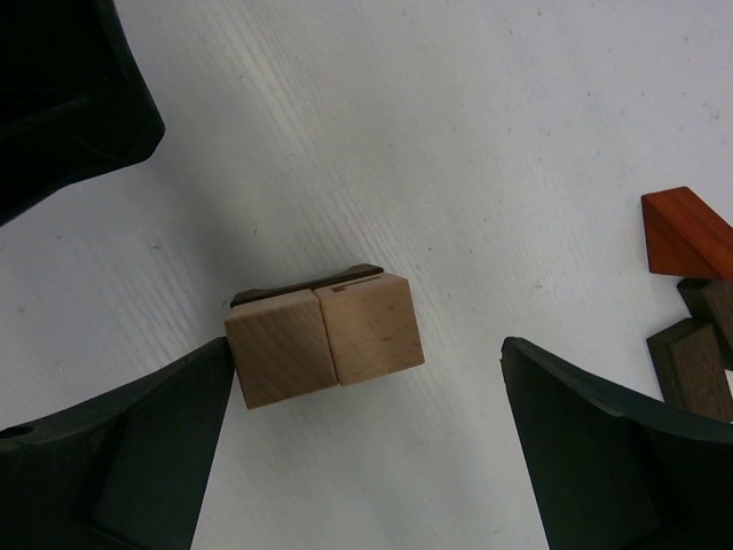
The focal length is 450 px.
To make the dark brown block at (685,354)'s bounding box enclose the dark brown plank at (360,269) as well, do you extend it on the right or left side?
left
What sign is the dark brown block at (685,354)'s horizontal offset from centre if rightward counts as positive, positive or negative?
positive
